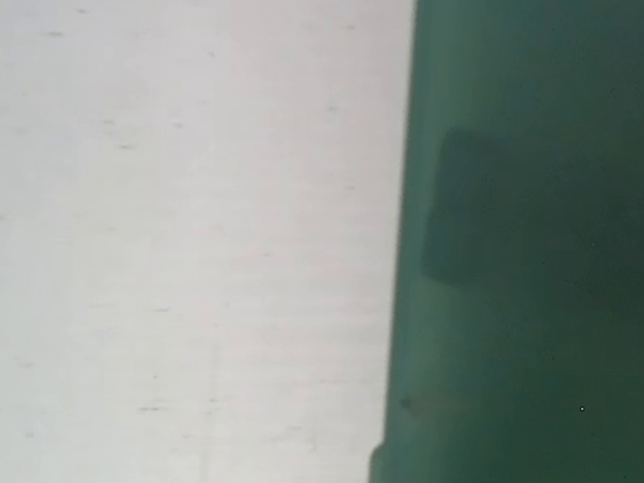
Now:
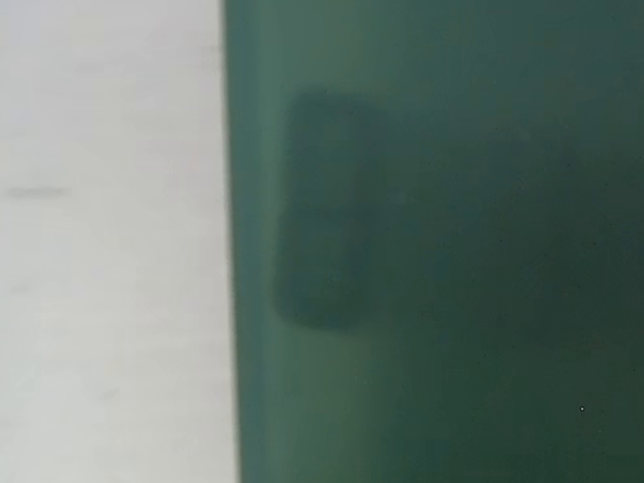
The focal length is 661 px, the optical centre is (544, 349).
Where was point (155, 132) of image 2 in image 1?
[63, 177]
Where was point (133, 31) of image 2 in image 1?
[48, 108]
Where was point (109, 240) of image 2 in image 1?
[29, 252]
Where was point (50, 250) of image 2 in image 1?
out of view
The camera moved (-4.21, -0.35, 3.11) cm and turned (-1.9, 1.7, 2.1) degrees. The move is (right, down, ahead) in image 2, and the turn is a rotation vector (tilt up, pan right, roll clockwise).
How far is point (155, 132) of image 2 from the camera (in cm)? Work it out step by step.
In image 1: (63, 177)
Lens distortion: small, but non-square pixels can throw off triangulation
Estimated depth ≈ 8.6 cm
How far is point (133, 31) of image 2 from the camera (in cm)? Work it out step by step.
In image 1: (48, 108)
Lens distortion: small, but non-square pixels can throw off triangulation
Estimated depth ≈ 8.3 cm
